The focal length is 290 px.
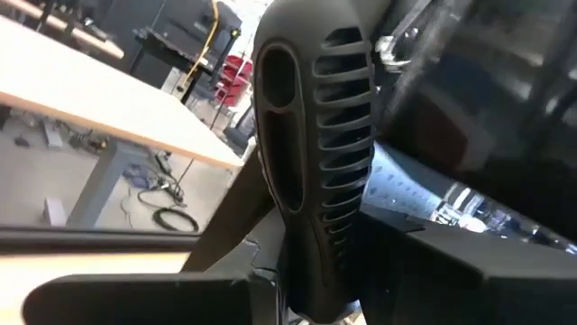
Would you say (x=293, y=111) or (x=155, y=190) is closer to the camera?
(x=293, y=111)

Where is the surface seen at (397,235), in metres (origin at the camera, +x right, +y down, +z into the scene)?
(0.024, 0.016, 0.066)

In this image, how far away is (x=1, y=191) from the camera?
5.032 feet

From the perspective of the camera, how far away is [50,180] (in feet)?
6.01

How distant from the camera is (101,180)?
47.57 inches

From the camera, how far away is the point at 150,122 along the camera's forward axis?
3.190ft

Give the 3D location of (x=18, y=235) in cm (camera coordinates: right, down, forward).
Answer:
(-24.4, 6.2, 25.8)

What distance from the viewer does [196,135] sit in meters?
1.17

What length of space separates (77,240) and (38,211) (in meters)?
1.71

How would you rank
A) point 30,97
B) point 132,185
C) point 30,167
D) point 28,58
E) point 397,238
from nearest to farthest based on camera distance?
point 397,238
point 30,97
point 28,58
point 30,167
point 132,185

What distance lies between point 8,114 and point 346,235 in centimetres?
309.6

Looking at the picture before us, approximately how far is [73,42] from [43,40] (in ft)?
3.11

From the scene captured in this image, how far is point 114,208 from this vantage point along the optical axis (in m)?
1.83

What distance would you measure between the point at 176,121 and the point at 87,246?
36.63 inches

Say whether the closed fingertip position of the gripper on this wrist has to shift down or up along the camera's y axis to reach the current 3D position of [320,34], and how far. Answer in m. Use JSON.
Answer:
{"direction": "up", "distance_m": 0.046}

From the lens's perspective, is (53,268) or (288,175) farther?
(53,268)

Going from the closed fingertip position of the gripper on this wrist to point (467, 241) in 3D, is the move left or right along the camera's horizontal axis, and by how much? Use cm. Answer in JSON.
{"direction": "right", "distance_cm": 2.4}

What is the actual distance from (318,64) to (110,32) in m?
3.05

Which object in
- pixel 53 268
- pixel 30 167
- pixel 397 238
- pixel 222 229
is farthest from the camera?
pixel 30 167

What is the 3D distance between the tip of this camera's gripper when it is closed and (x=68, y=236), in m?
0.30

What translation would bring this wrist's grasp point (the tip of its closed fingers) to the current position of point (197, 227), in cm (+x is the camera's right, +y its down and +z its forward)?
(-71.5, 45.5, 209.9)

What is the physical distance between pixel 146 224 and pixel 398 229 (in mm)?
2077

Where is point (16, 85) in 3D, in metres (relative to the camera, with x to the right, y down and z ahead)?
(-0.619, -0.180, 0.653)

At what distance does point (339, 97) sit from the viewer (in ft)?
0.21

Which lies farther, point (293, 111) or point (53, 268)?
point (53, 268)

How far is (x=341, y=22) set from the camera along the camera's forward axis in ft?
0.20

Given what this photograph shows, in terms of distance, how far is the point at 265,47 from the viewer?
62mm
